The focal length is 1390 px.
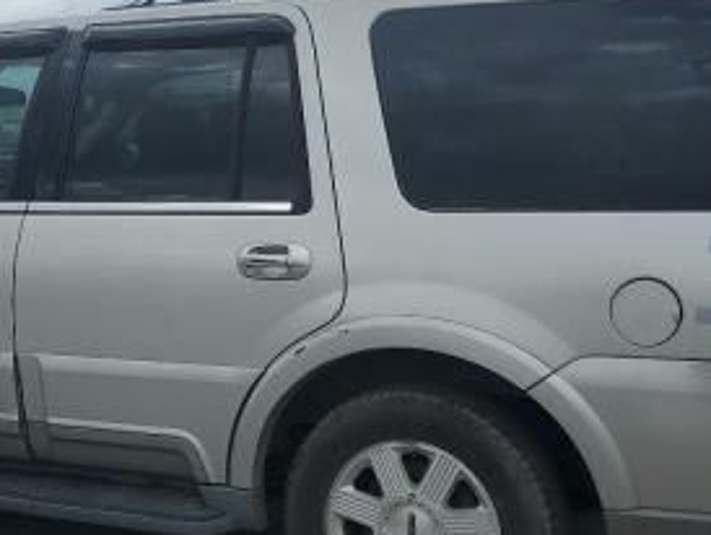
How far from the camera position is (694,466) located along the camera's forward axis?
12.2ft

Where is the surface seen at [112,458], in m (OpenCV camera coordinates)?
(-0.78, 0.61, 4.41)

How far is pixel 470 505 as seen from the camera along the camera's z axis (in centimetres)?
396

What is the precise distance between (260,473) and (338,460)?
1.00ft

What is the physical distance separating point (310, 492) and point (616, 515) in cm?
88

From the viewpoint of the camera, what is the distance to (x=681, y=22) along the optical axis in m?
3.85

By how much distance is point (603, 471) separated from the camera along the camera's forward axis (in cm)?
380

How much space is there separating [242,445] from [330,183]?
0.83 m

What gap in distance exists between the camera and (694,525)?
379 cm

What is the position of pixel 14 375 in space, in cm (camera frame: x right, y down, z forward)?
(-112, 35, 448)

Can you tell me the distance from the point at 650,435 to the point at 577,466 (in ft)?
1.08

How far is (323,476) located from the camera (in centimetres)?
405

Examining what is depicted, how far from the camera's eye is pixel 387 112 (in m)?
4.10

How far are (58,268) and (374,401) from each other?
115cm

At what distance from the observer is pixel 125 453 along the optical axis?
4380 millimetres

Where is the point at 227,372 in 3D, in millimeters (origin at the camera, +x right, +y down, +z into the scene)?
(-387, 317, 4167)

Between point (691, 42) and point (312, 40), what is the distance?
1.11 m

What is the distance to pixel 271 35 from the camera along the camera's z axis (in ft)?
14.1
